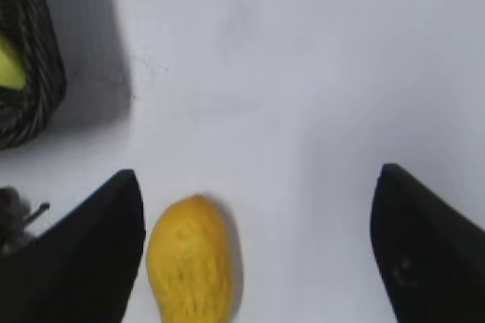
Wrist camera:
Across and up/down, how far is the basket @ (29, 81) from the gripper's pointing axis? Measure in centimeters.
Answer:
The alignment correction needed for the basket @ (29, 81) in the gripper's own frame is 13.6 centimeters left and 2.6 centimeters down.
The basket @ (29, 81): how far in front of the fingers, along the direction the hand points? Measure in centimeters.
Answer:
16.5 centimeters more.
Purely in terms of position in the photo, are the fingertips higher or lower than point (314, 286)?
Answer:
The fingertips are higher in the photo.
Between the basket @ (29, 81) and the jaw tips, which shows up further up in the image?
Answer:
The basket @ (29, 81) is further up in the image.
